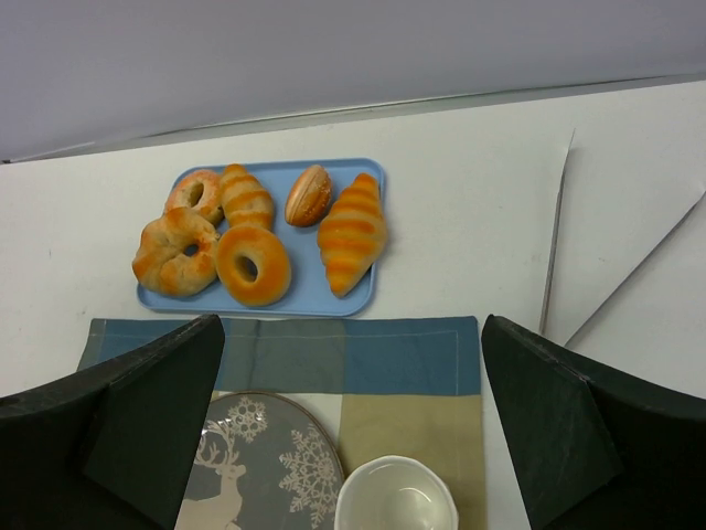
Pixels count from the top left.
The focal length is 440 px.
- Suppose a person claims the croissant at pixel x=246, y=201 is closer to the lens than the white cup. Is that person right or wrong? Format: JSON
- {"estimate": "wrong"}
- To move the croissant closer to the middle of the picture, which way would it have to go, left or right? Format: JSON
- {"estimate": "right"}
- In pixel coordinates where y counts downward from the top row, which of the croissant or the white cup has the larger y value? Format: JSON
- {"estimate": "the white cup"}
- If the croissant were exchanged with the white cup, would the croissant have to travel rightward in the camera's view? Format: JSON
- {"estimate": "yes"}
